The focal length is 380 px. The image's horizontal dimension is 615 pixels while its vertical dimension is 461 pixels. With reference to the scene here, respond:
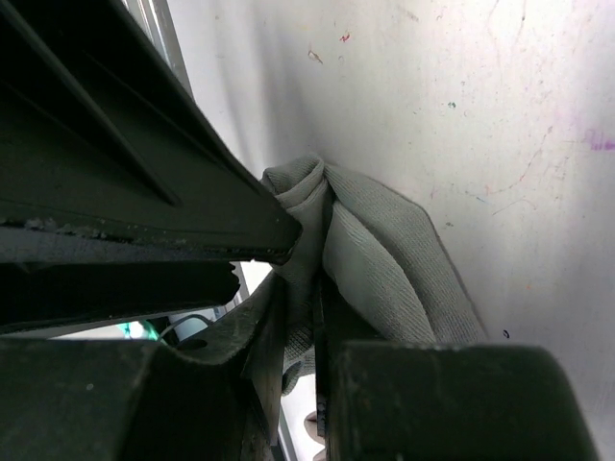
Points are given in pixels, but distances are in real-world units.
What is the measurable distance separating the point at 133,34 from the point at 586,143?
0.09 m

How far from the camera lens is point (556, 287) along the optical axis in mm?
79

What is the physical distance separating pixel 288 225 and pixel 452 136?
0.157 ft

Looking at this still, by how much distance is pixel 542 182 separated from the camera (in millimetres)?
73

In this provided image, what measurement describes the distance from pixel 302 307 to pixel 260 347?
52 millimetres

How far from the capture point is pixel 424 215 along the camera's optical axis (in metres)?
0.10

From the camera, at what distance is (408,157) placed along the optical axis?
0.320 ft

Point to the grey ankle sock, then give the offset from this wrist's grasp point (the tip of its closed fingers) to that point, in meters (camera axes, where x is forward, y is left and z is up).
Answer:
(384, 251), offset (-0.042, -0.025, 0.012)

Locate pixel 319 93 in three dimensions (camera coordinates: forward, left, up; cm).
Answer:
(11.6, -0.1, 4.2)

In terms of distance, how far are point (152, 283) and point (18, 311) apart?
3.2 cm

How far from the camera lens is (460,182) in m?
0.09

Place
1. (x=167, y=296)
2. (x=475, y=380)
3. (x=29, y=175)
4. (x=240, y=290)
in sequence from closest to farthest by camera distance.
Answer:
(x=475, y=380)
(x=29, y=175)
(x=167, y=296)
(x=240, y=290)

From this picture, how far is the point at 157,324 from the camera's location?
2.171 ft

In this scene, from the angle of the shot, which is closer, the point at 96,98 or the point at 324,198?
the point at 96,98

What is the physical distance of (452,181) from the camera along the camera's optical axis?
9.0 cm

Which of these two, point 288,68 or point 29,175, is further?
point 288,68

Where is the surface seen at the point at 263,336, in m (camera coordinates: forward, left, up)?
(0.082, 0.011, -0.024)

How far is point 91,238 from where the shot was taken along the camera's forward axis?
0.07 meters
